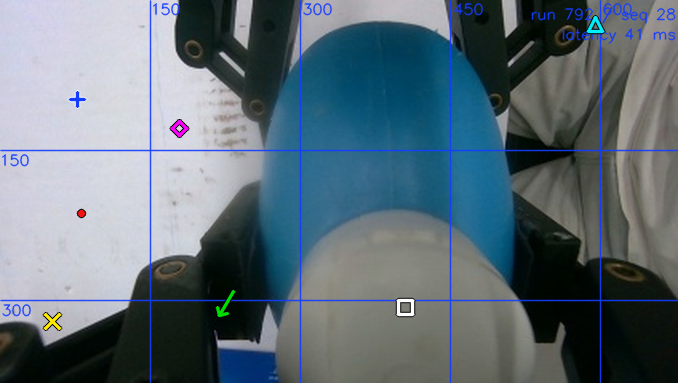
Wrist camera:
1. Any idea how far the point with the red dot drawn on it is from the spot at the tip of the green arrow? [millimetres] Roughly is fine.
337 millimetres
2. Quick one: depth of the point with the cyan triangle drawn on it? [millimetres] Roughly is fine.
371 millimetres
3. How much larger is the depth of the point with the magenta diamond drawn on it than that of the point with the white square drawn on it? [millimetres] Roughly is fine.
259 millimetres
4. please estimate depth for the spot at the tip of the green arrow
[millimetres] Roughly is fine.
76 millimetres
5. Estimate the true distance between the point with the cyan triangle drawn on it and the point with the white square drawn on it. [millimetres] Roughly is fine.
461 millimetres
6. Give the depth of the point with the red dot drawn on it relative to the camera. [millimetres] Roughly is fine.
330 millimetres
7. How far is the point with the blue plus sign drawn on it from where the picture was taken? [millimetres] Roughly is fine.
310 millimetres
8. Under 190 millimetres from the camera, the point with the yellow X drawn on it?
no
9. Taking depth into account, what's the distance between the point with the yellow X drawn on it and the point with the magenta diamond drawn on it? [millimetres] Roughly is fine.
248 millimetres
